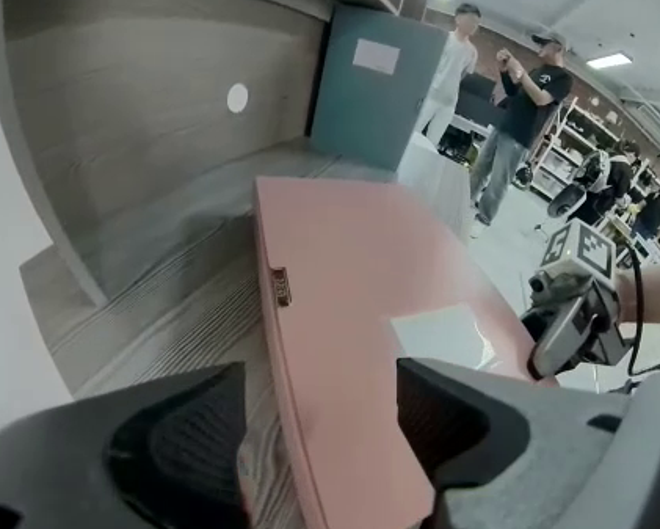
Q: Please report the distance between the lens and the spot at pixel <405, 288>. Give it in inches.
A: 8.0 in
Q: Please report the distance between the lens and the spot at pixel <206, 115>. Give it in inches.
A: 11.8 in
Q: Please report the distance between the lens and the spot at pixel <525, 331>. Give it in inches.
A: 8.0 in
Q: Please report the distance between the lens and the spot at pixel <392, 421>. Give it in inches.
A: 5.1 in
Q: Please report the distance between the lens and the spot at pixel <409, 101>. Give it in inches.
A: 17.2 in
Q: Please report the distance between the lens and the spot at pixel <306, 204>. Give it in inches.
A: 9.8 in
